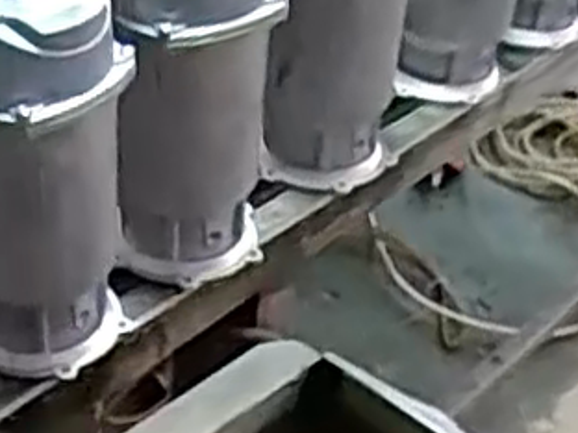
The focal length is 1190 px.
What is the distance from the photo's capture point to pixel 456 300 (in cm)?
231.5

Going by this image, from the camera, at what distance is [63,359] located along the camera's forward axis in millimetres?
887

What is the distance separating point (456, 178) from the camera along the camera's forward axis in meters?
2.614

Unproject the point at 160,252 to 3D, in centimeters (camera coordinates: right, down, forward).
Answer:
(-10.6, 3.0, 98.1)

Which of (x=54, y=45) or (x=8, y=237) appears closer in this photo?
(x=54, y=45)

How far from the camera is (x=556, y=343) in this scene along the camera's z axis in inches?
83.82

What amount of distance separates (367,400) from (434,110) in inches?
17.32

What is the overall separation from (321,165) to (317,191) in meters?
0.044

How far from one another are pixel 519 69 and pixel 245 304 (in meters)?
0.471

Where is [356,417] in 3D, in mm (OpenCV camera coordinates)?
(47, 146, 899)

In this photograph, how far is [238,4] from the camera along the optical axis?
0.862 meters

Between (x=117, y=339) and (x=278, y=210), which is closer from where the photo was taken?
(x=117, y=339)

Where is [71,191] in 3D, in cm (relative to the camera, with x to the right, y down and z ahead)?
(-14.2, -1.6, 77.5)

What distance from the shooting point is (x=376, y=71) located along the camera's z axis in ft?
3.488

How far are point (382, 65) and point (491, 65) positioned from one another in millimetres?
237

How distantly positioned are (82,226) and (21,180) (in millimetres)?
55

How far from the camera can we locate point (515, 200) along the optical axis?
2601 millimetres

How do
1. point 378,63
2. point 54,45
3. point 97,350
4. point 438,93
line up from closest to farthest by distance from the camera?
point 54,45
point 97,350
point 378,63
point 438,93

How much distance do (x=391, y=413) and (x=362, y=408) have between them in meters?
0.021

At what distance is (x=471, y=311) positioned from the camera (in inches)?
88.91

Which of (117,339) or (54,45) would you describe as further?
(117,339)

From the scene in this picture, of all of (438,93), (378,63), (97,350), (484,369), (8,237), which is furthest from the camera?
(484,369)

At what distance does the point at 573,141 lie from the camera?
280.3 cm
